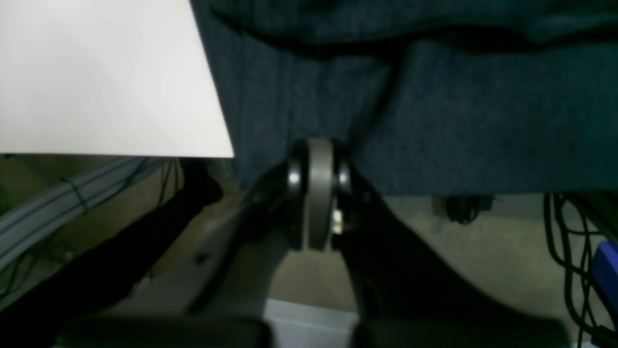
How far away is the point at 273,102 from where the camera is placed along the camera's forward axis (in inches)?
4.69

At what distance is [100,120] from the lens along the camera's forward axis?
0.14 metres

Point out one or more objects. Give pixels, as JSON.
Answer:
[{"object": "dark fabric", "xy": [458, 116]}]

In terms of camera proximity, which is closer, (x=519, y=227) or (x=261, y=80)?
(x=261, y=80)

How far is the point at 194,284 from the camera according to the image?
0.06 m

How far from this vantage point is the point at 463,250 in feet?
3.02

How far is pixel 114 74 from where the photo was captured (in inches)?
5.02

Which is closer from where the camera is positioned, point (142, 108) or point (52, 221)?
point (142, 108)

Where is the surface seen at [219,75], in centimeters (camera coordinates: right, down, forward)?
(-4.2, -4.4, 11.5)

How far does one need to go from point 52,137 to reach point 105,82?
2.77 inches

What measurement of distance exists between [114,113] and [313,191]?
0.12 metres

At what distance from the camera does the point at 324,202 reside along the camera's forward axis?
0.10m

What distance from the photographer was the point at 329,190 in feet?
0.31

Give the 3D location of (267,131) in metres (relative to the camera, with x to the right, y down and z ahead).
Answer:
(-0.022, -0.021, 0.124)

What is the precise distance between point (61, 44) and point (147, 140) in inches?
2.39

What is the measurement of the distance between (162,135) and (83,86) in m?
0.05

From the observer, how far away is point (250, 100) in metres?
0.12

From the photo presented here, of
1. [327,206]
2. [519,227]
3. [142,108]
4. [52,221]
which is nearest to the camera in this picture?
[327,206]
